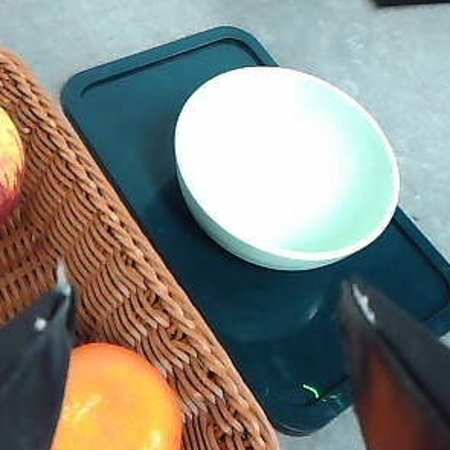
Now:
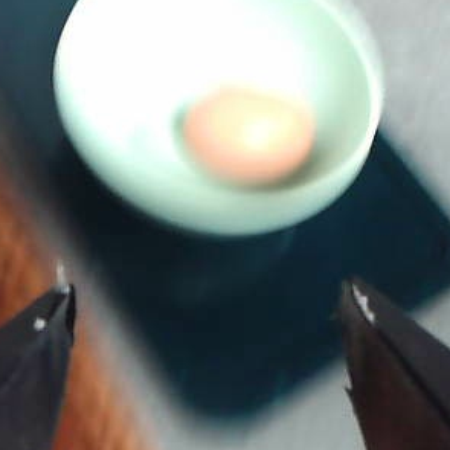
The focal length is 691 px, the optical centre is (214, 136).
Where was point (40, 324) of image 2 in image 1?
on the gripper
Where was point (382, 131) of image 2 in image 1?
[399, 202]
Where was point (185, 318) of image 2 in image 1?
[265, 335]
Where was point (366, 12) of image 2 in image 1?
[375, 116]
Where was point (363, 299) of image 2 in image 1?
on the gripper
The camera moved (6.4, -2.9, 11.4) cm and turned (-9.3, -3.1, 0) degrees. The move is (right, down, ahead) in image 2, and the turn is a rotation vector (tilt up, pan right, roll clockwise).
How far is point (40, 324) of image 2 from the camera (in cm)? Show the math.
In image 1: it moves with the camera, so can't triangulate
Estimated depth ~ 10.9 cm
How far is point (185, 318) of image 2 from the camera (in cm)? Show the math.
In image 1: (265, 335)
Lens distortion: small
With the camera's turn undone = (265, 335) rotated by (9.3, 3.1, 0) degrees = (301, 219)
Parallax in x = 301 - 185 = 116 px
Pixels from centre = 301 - 214 = 87 px
Depth = (focal length * move right - pixels from centre * move ahead) / parallax = (691 * 6.4 - 87 * 11.4) / 116 = (4422.4 - 991.8) / 116 = 3430.6 / 116 = 29.6 cm
